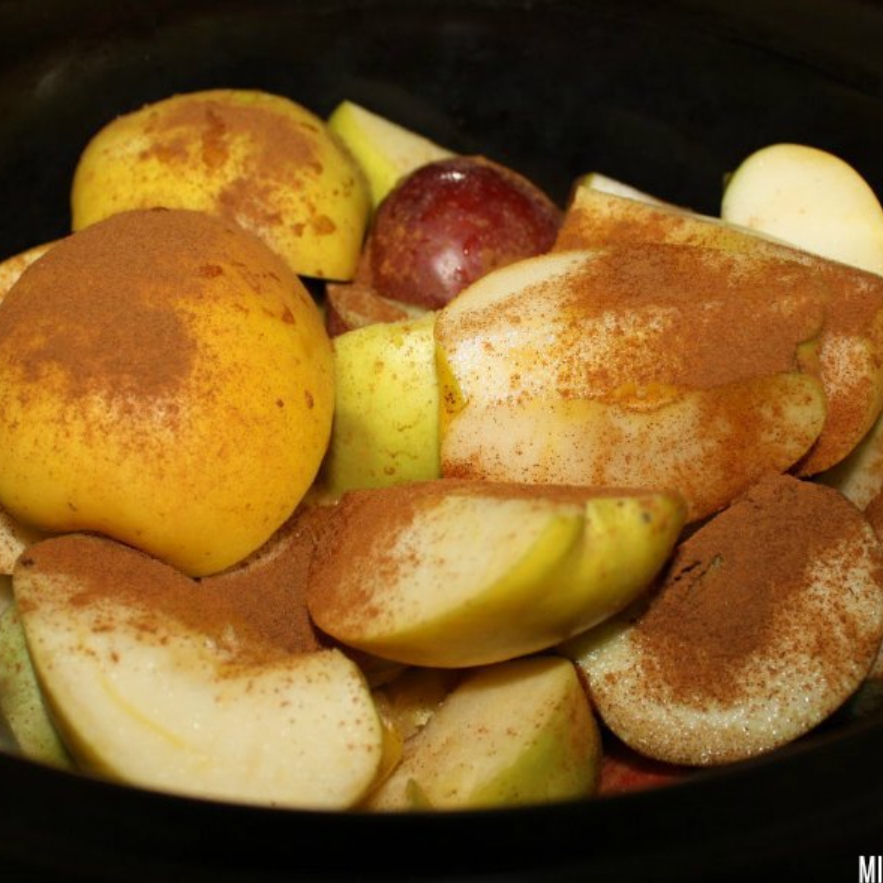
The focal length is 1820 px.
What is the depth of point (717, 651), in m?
0.316
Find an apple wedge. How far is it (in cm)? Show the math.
Location: (630, 374)
Edge pixels: (438, 374), (816, 365)
Size in the image = sqrt((816 - 438)**2 + (374 - 365)**2) = 378 px
Real size ~ 6.8 cm
Depth = focal length * real size / size in the image = 1820 * 6.8 / 378 = 32.7 cm
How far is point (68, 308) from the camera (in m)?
0.312
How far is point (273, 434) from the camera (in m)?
0.314
